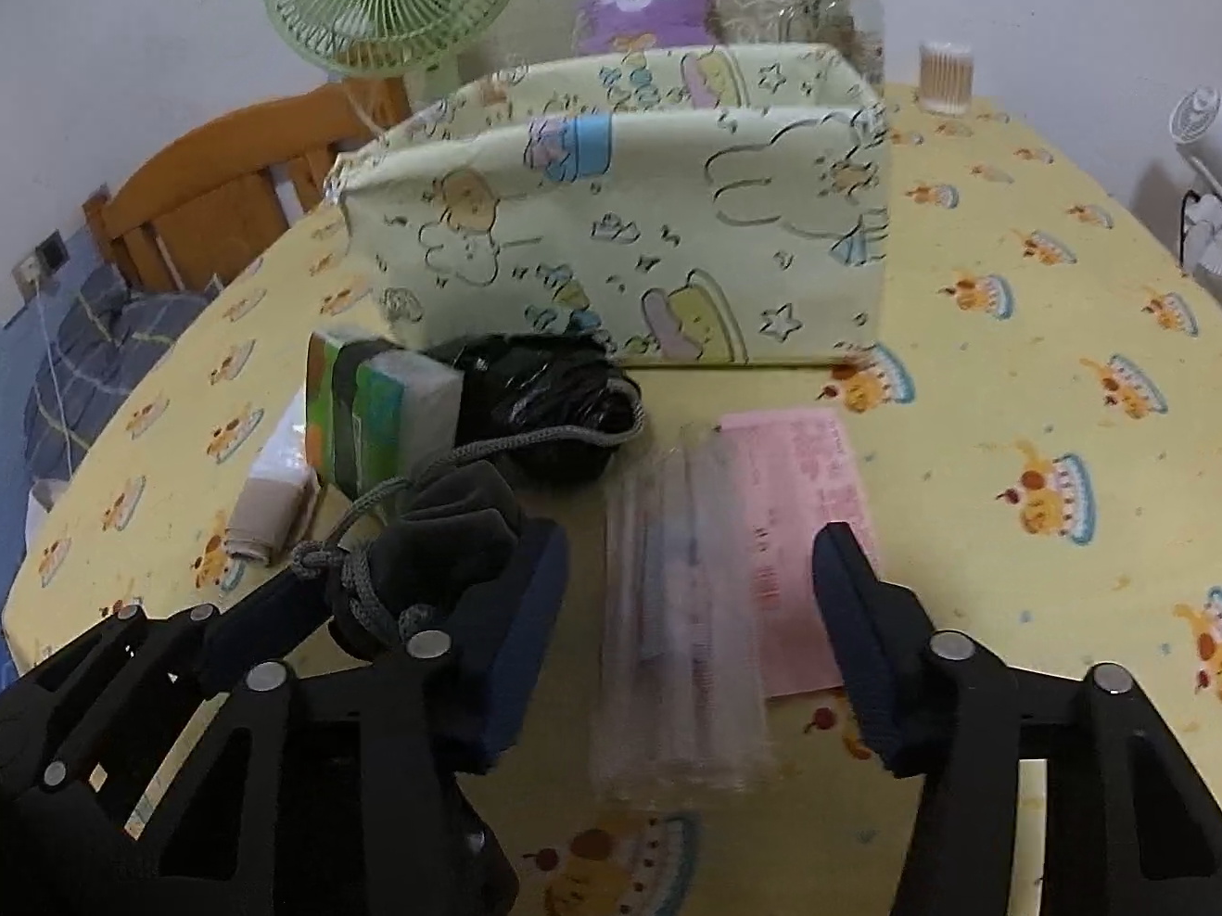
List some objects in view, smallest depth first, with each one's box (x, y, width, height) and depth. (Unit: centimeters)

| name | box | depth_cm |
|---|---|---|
| clear plastic packet | [592, 430, 179, 378] | 11.8 |
| pink paper slip | [719, 408, 159, 288] | 16.8 |
| cartoon fabric storage basket | [330, 45, 559, 320] | 17.0 |
| cotton swab container | [918, 42, 56, 74] | 45.6 |

